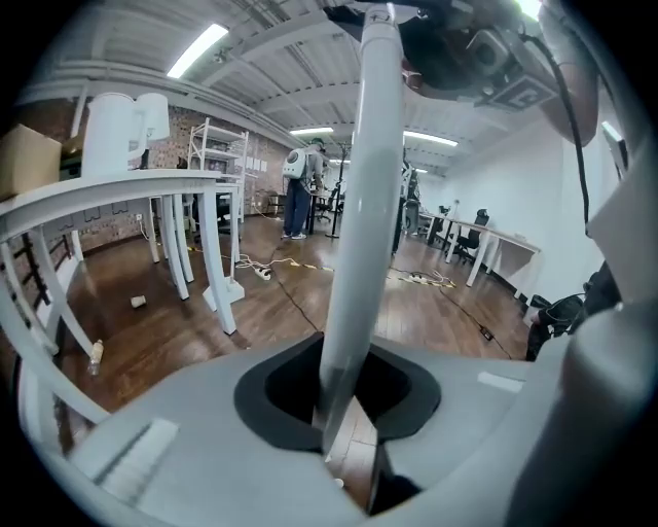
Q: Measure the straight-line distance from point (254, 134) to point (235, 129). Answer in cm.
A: about 67 centimeters
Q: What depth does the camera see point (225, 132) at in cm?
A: about 212 centimeters
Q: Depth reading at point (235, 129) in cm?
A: about 277 centimeters
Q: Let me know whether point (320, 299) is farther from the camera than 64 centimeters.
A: yep
